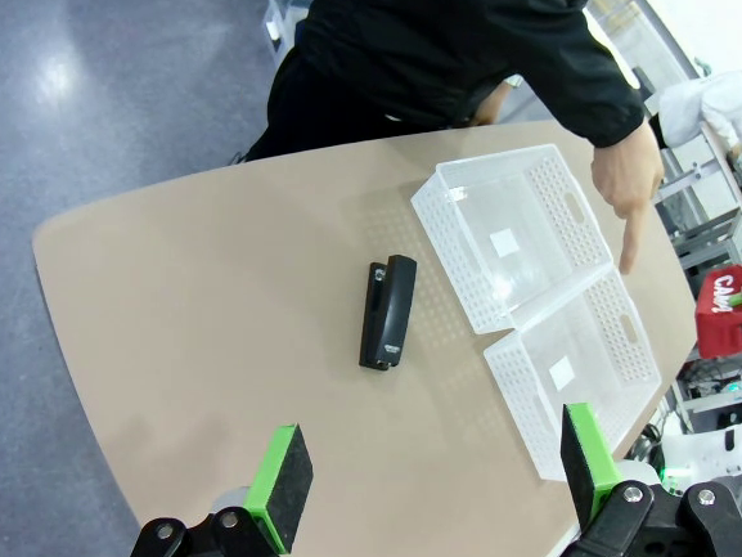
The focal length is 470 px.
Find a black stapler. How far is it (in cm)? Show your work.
Location: (391, 283)
Edges: (381, 370), (394, 255)
Size in the image = √((394 - 381)² + (370 - 255)²) = 116 px
Real size ≈ 11.8 cm
Depth = focal length · real size / size in the image = 470 · 11.8 / 116 = 47.8 cm
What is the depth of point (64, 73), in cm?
120.7
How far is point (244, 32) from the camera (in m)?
1.64
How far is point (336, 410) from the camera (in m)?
0.45
